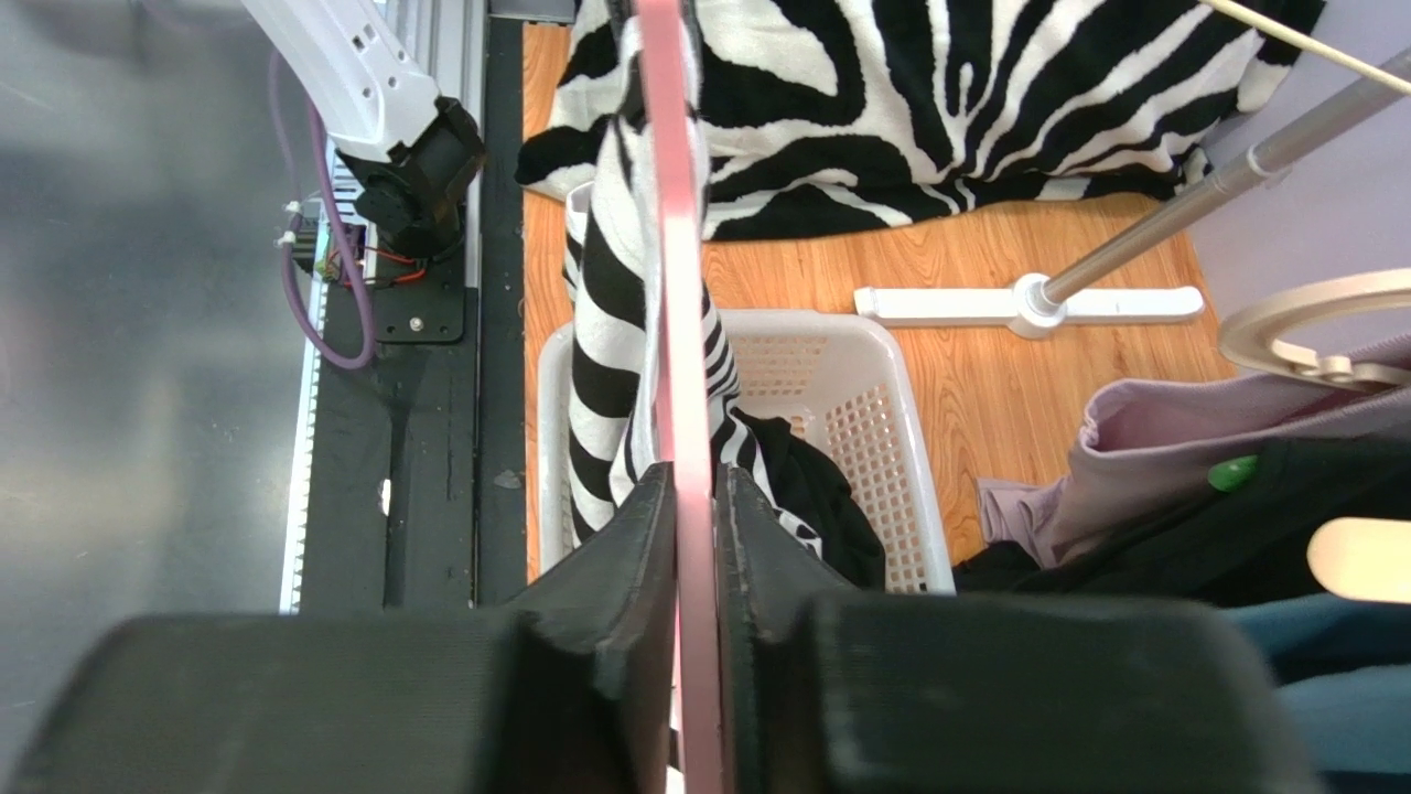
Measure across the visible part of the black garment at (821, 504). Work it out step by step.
True size ≈ 15.6 cm
Endpoints: (749, 416), (884, 579)
Size in pixels = √((884 - 749)² + (579 - 416)²) = 212 px
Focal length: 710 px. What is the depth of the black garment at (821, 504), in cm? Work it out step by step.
Distance from the camera = focal length · true size / size in pixels = 710 · 15.6 / 212 = 52.2 cm
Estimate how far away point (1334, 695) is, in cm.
27.1
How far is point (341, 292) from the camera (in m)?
0.565
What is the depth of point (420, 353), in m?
0.565
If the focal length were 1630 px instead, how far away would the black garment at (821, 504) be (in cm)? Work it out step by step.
Distance from the camera = focal length · true size / size in pixels = 1630 · 15.6 / 212 = 119.9 cm
